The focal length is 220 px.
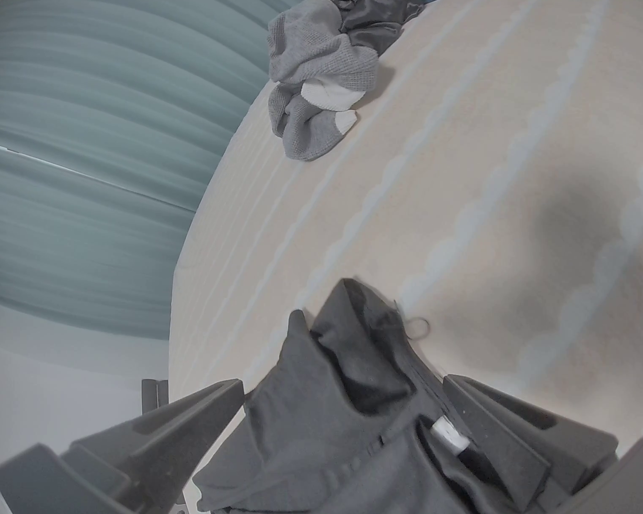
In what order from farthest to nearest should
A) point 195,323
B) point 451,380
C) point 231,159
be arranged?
point 231,159 > point 195,323 > point 451,380

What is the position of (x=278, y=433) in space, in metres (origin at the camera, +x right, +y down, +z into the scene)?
(-0.047, 0.179, 0.182)

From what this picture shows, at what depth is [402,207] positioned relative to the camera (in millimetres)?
154

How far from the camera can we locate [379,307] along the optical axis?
136 mm

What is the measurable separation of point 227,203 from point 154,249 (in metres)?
1.346

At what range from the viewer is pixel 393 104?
191 mm

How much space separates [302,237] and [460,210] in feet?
0.524

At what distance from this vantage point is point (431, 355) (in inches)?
4.40

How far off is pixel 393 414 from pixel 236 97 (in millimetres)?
1524

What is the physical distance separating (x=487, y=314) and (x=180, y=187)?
5.359 ft

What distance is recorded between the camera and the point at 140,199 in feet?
3.948

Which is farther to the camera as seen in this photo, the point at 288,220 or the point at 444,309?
the point at 288,220

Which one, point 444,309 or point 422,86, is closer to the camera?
point 444,309

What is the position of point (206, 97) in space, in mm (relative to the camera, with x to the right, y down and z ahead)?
(-665, -911, 1024)

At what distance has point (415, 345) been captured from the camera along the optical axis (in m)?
0.121

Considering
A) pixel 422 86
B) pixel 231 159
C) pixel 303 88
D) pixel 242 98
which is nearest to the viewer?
pixel 422 86

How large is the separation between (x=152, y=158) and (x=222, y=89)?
57.5 cm

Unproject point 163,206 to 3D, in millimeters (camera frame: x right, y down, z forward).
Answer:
(-1072, -353, 1300)

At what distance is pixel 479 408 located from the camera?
0.178 ft

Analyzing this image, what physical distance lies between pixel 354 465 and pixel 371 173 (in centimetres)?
23.5

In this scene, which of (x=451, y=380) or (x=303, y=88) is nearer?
(x=451, y=380)

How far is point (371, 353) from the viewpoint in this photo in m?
0.127

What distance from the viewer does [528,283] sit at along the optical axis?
8.3 cm
